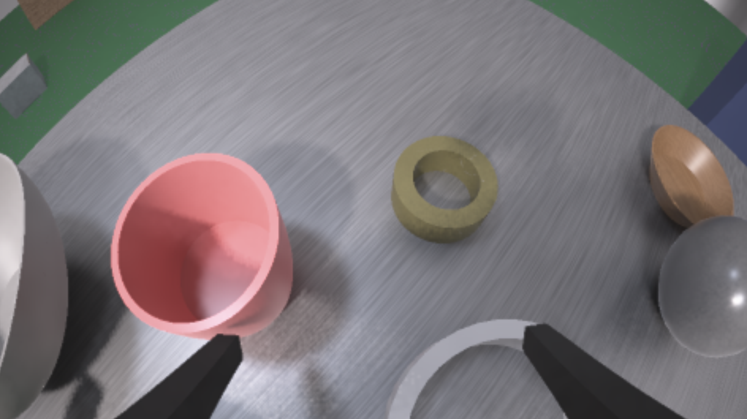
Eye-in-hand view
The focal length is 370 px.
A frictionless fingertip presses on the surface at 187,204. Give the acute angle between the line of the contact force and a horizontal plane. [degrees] 5°
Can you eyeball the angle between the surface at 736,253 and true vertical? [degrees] 52°
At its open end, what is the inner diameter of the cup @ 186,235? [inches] 2.4 inches
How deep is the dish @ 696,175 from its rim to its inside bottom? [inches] 0.7 inches
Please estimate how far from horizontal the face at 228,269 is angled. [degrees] 0°
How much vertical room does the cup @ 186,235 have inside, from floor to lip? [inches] 1.8 inches
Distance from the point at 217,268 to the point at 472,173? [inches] 5.1 inches
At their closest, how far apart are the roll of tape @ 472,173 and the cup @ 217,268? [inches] 2.0 inches
